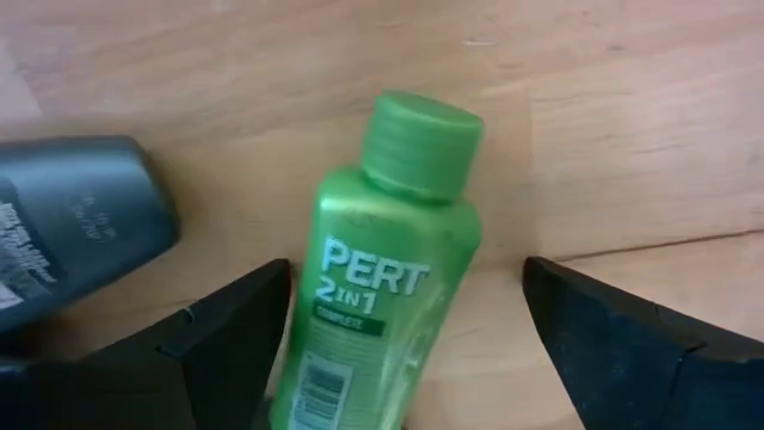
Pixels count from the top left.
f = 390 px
In the wrist camera view, aligning the jaws with the grey bottle at (72, 221) takes a move of 77 mm left and 25 mm up.
The left-right offset of the green PERT bottle at (382, 287) with respect to the end effector is 10 mm left.
